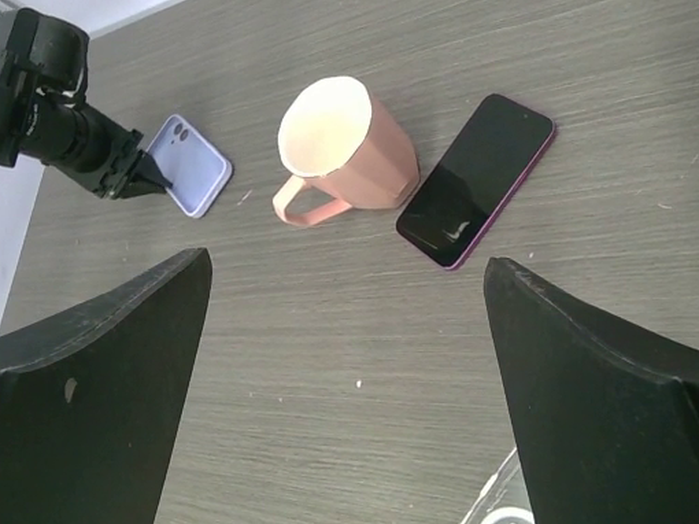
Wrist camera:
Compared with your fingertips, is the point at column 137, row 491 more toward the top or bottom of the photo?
The point at column 137, row 491 is closer to the bottom edge than the fingertips.

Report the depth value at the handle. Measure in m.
0.410 m, roughly.

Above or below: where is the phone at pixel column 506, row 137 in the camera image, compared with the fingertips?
The phone at pixel column 506, row 137 appears above the fingertips in the camera image.

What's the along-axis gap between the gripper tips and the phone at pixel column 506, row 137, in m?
0.238 m more.

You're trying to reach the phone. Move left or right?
Right, I think.

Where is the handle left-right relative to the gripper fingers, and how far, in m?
Estimate: 0.043 m to the left.

